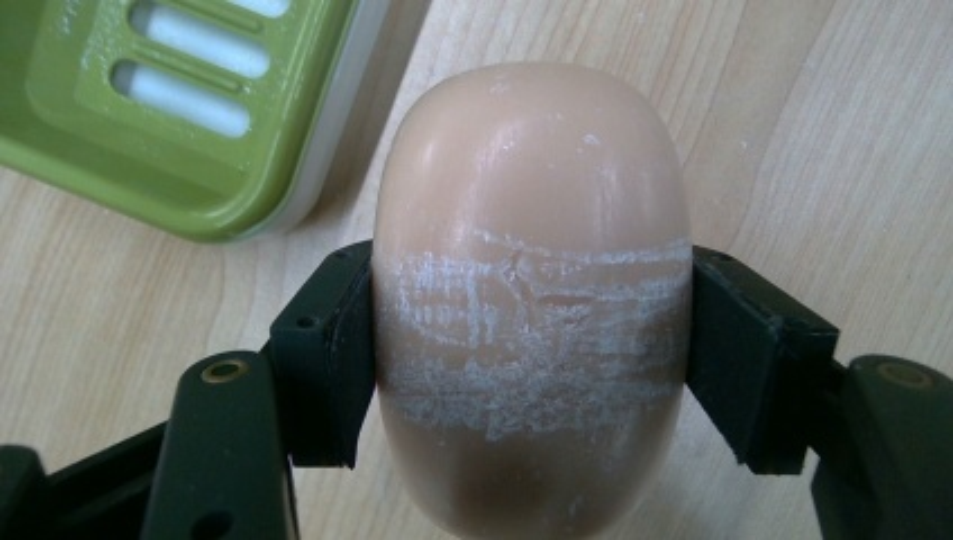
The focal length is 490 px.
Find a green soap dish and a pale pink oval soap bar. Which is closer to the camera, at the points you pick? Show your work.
Green soap dish: at (176, 100), depth ≈ 13.5 cm
Pale pink oval soap bar: at (531, 264), depth ≈ 6.5 cm
Depths: 6.5 < 13.5
Answer: pale pink oval soap bar
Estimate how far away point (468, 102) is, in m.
0.069
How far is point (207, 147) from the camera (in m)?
0.133
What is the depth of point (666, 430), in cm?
8.0
